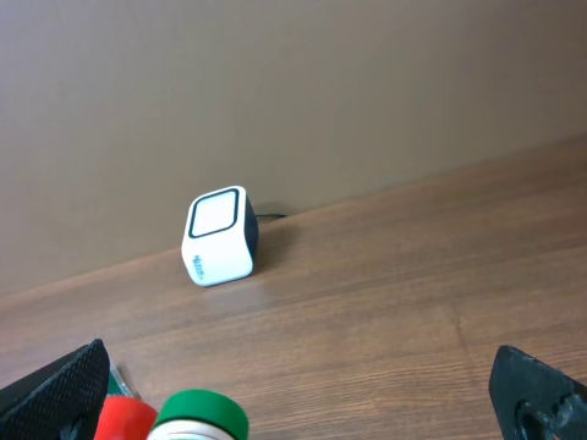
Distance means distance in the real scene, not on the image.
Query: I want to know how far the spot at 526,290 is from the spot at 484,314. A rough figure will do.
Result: 5 cm.
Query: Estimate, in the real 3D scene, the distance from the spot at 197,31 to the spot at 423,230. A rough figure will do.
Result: 39 cm.
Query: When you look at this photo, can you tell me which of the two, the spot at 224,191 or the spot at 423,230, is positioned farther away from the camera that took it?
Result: The spot at 224,191.
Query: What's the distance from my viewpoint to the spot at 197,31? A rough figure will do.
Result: 53 cm.
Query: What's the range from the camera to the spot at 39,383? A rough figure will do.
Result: 7 cm.
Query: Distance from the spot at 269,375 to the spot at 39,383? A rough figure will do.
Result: 30 cm.
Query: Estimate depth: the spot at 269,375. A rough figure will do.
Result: 36 cm.
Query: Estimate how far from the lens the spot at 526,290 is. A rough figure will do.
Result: 34 cm.
